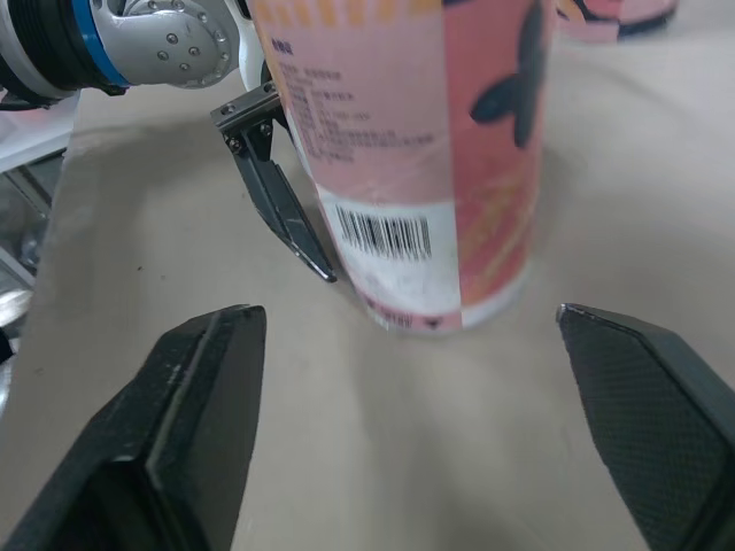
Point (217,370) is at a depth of 7 cm.
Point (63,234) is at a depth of 25 cm.
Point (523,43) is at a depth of 9 cm.
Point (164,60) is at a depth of 24 cm.
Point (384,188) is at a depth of 11 cm.
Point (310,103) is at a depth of 10 cm.
